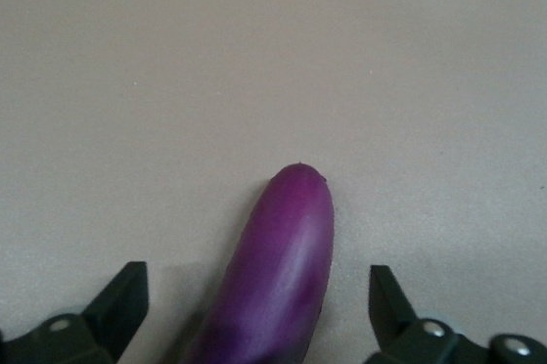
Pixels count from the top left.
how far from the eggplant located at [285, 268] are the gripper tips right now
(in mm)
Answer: Straight-line range from the fingertips to the eggplant located at [285, 268]: 34 mm.
